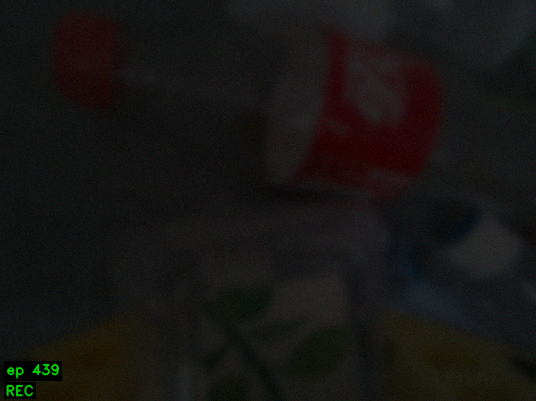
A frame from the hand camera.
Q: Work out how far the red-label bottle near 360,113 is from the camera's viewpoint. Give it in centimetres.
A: 10.5 cm
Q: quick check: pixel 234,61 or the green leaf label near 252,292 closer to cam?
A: the green leaf label near 252,292
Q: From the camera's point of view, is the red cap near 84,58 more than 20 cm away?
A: no
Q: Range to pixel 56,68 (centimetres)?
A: 9.9 cm
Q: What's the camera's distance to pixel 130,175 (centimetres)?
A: 14.1 cm
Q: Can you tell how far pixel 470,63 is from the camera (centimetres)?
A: 16.8 cm
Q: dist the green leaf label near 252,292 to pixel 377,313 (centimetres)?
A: 2.7 cm
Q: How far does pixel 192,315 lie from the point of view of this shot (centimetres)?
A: 6.5 cm
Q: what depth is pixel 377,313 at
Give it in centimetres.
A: 7.1 cm
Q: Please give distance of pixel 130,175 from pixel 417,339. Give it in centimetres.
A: 12.1 cm
